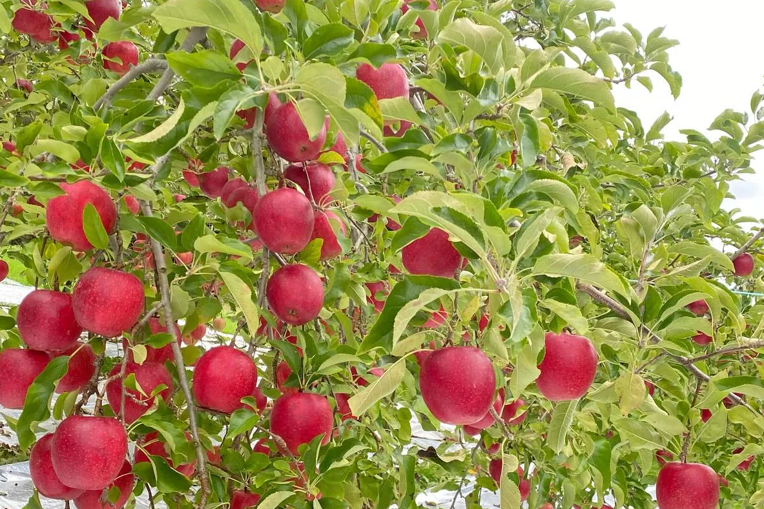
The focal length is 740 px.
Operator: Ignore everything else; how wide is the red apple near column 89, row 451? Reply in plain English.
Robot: 0.089 metres or so.
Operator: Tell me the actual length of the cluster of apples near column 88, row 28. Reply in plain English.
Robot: 0.242 metres or so.
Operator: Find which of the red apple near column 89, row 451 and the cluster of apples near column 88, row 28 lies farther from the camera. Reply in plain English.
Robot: The farther one is the cluster of apples.
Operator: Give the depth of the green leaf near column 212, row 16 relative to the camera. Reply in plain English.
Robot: Around 0.684 metres.
